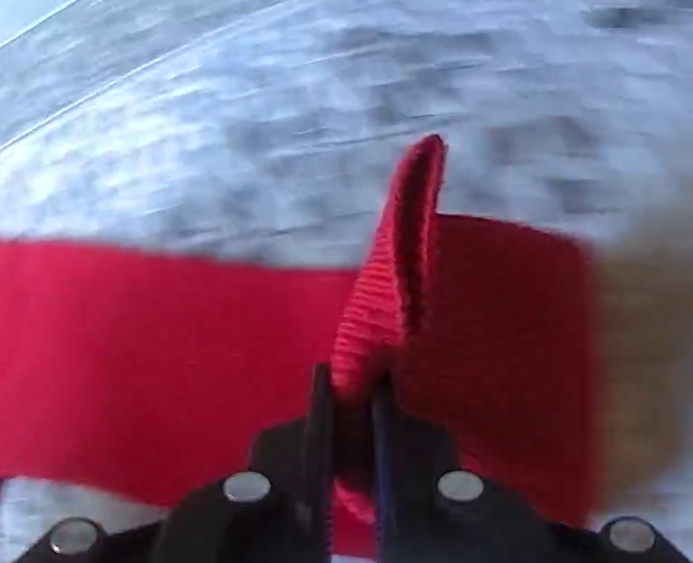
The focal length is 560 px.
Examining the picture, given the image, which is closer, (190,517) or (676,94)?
(190,517)

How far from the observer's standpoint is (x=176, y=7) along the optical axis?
343mm

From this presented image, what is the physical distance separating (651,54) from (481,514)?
0.236 meters

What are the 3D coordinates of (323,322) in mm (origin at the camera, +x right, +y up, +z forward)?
(-9, -16, 218)

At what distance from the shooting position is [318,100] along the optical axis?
26.6 centimetres

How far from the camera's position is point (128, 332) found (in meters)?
0.250

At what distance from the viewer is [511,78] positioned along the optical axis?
0.774 ft

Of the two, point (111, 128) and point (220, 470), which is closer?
point (220, 470)

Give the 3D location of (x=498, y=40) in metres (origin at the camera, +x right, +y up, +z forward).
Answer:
(0.074, 0.116, 0.246)

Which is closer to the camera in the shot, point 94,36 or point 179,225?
point 179,225

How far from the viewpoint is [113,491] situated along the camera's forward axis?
0.224 meters

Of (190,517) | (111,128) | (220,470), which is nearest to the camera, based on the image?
(190,517)

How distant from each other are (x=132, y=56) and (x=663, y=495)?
1.268 feet

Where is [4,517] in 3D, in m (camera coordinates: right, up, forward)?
(-0.186, -0.132, 0.244)

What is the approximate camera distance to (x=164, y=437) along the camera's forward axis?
0.223 metres

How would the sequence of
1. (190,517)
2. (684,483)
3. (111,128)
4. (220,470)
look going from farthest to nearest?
1. (111,128)
2. (220,470)
3. (684,483)
4. (190,517)

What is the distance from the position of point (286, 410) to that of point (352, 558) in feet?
0.201

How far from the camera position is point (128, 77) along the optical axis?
1.090ft

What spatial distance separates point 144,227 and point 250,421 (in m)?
0.124

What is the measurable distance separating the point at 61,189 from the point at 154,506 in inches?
8.16

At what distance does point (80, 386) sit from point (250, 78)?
0.185 metres

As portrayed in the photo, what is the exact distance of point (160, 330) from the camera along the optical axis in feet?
0.800

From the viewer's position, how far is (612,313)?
187mm
